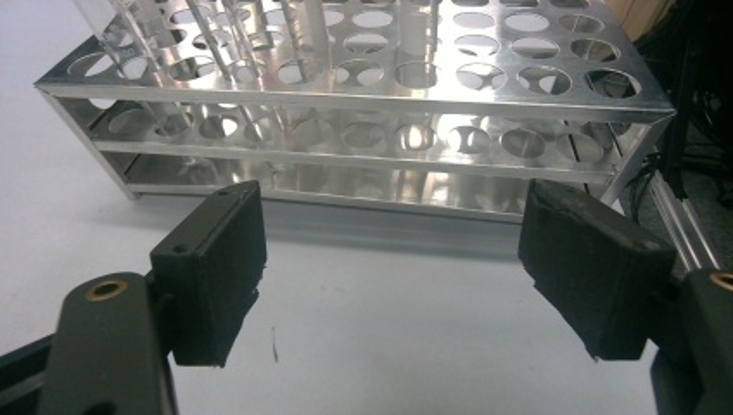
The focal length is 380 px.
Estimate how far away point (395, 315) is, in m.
0.16
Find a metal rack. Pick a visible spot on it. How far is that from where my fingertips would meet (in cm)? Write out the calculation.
Where the fingertips would meet: at (395, 236), depth ≈ 11.2 cm
Metal rack: at (458, 97), depth ≈ 13.4 cm
Ahead = object depth - fingertip depth = 13.4 - 11.2 = 2.2 cm
Right of the fingertips ≈ 2.4 cm
Down from the fingertips ≈ -4.8 cm
Total distance = sqrt(ahead^2 + right^2 + down^2) = sqrt(2.2^2 + 2.4^2 + (-4.8)^2) = 5.8 cm
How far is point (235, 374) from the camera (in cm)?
14.6
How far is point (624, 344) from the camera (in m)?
0.07
